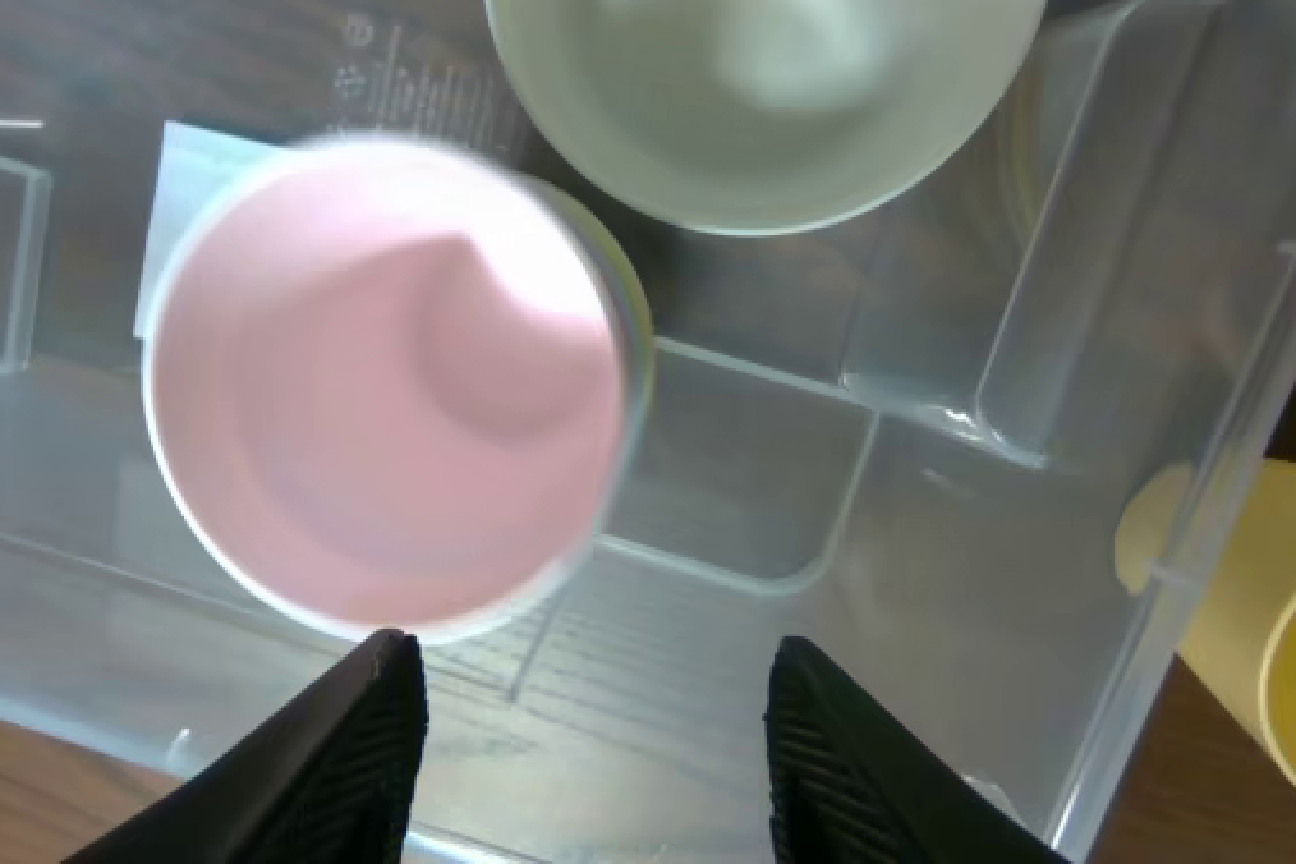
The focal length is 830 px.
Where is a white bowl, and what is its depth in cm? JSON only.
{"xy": [755, 80], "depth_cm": 22.1}
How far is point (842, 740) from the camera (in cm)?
7.0
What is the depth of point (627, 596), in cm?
27.5
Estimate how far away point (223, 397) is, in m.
0.135
